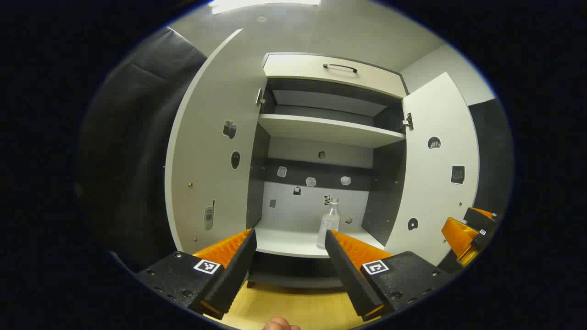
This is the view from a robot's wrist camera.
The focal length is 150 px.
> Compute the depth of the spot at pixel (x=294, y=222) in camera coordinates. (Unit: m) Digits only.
0.642
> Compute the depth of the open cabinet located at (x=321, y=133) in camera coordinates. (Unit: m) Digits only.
0.528
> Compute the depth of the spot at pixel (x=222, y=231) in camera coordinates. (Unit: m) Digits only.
0.241
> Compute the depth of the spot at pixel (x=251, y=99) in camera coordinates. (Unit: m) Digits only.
0.325
